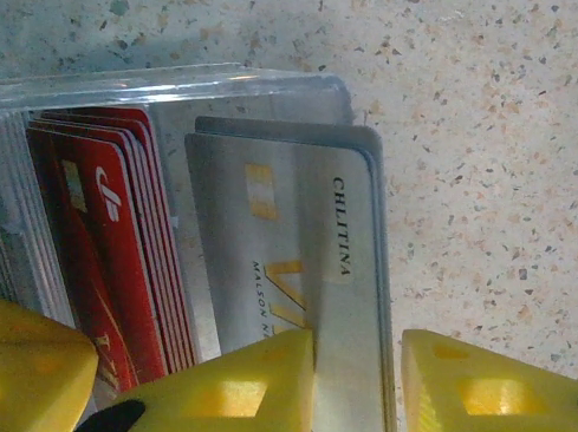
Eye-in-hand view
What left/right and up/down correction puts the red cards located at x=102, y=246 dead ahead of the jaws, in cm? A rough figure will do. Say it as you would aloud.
five centimetres left, two centimetres up
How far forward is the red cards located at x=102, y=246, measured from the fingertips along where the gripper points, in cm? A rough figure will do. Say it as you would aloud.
one centimetre
